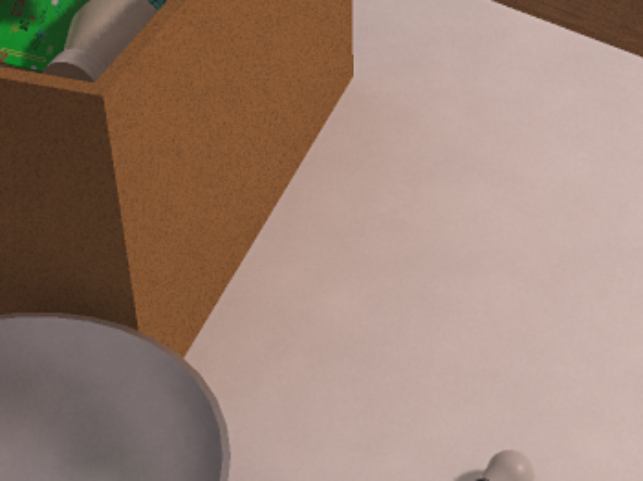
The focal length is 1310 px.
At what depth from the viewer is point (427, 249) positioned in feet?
2.242

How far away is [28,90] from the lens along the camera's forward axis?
502 mm

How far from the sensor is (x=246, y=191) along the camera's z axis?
66.5 cm

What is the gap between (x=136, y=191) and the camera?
536 mm

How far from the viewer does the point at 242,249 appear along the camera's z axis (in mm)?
677

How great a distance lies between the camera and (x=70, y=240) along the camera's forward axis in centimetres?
54.5

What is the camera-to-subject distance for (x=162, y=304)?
58.6 centimetres
